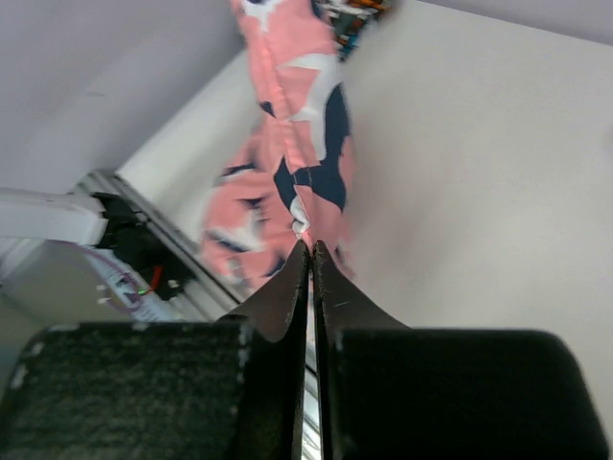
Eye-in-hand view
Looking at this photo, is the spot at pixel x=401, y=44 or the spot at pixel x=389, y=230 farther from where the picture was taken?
spot at pixel x=401, y=44
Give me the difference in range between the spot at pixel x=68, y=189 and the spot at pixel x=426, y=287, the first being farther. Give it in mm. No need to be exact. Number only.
236
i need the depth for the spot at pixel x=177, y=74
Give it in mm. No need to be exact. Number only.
805
